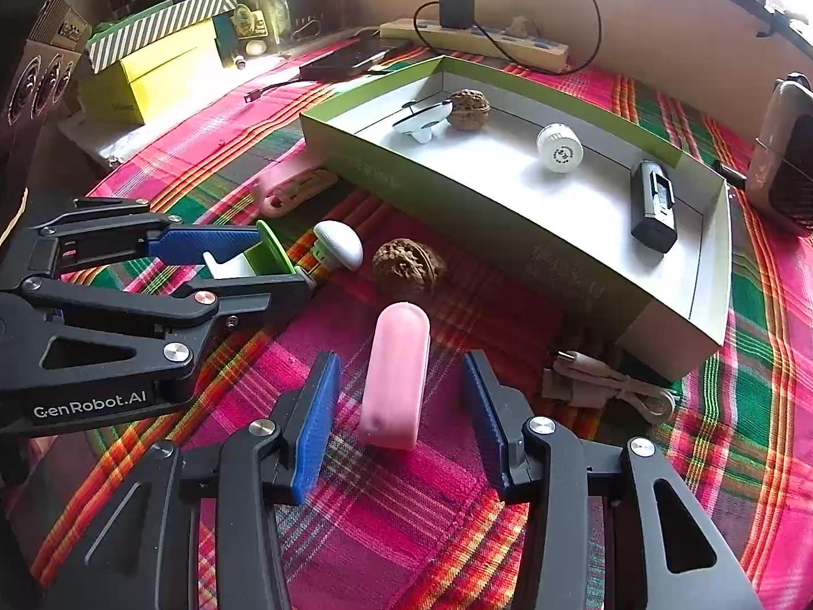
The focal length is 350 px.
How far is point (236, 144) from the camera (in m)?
0.246
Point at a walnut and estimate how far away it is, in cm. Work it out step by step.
Pixel: (407, 269)
Opposite edges: (375, 252), (435, 289)
Apparent span = √((435 − 375)² + (289 − 252)²) = 70 px
Physical span ≈ 2.7 cm
Distance from the camera = focal length × physical span / apparent span = 350 × 2.7 / 70 = 13.5 cm
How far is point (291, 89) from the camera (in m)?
0.308
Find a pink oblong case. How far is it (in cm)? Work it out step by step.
Pixel: (395, 379)
Opposite edges: (368, 370), (424, 379)
Apparent span = √((424 − 368)² + (379 − 370)²) = 57 px
Physical span ≈ 1.8 cm
Distance from the camera = focal length × physical span / apparent span = 350 × 1.8 / 57 = 11.1 cm
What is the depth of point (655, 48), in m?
0.307
